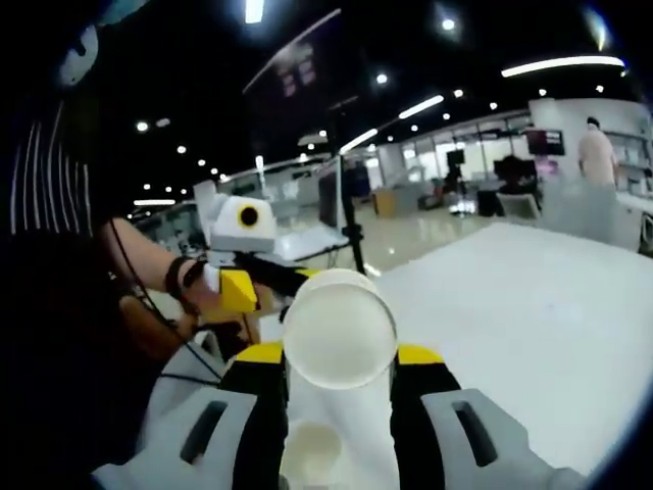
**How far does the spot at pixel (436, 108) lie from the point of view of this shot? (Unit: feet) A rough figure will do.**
about 14 ft

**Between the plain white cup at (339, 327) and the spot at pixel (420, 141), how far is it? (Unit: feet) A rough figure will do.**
about 19 ft

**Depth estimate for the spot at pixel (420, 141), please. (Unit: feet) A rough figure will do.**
about 16 ft

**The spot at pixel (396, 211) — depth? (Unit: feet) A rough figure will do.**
about 17 ft

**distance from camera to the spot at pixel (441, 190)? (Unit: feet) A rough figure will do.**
about 15 ft

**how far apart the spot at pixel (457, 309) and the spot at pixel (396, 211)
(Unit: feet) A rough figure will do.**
about 16 ft

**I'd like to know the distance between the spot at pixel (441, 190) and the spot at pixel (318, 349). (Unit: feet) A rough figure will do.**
about 18 ft

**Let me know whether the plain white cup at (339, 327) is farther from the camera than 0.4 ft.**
no

